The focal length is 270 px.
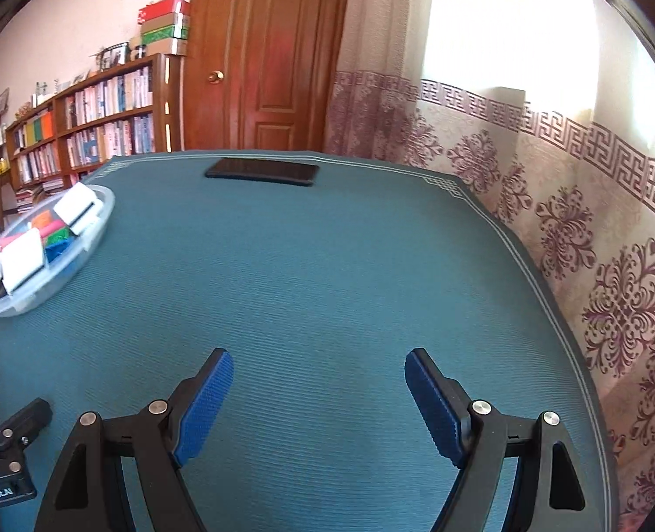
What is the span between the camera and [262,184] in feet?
1.11

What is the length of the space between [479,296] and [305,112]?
1203mm

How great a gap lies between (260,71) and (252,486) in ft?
4.49

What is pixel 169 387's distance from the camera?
121 millimetres

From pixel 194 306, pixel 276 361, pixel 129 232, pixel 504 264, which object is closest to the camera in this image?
pixel 276 361

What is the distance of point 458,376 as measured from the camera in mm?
148

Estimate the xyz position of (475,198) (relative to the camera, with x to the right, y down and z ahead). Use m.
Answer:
(0.266, -0.124, 0.421)

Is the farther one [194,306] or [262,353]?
[194,306]

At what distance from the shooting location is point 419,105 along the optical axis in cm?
45.4

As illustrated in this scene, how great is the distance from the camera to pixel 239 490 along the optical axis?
87 mm

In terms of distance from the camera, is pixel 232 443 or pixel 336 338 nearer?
pixel 232 443

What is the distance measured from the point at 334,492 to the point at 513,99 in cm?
56.0

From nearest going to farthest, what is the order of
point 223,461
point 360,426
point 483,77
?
point 223,461 → point 360,426 → point 483,77

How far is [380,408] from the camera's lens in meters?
0.13

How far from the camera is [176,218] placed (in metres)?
0.26

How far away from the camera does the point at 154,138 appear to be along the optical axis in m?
0.95

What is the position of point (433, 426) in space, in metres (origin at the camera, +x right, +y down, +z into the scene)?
(0.036, 0.053, 0.074)

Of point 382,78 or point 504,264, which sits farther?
point 382,78

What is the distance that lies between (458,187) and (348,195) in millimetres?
252

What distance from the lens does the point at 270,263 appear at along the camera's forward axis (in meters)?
0.21

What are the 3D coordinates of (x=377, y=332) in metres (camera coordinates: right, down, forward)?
(0.033, 0.044, 0.172)

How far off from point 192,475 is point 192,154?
514 millimetres

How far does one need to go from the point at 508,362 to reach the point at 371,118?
2.296ft
